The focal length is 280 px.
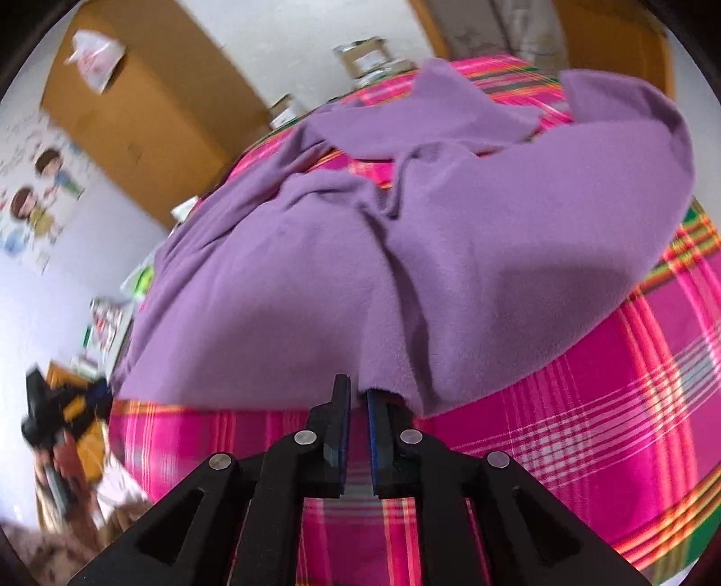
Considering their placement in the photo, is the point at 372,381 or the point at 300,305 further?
the point at 300,305

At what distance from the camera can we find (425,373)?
0.119 meters

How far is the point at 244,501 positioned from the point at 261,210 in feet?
0.972

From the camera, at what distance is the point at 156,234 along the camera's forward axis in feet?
4.623

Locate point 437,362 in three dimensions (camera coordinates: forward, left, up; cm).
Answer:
(11.7, -3.4, -2.3)

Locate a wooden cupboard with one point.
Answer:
(136, 107)

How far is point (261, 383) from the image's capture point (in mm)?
166

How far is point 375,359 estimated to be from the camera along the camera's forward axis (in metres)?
0.112

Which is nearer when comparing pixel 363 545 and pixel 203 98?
pixel 363 545

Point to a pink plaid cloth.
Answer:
(608, 405)

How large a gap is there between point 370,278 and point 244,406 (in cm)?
12.7

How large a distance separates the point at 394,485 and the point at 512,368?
3.15 inches

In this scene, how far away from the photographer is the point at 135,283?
2.604 ft

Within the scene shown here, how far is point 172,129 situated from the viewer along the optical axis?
822 mm

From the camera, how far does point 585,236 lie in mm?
95

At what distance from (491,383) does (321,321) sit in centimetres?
9.0

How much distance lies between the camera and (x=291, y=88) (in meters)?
1.136

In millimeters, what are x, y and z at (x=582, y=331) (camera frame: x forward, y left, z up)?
(103, -108, -11)

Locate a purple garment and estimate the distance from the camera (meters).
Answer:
(404, 252), 0.141 meters
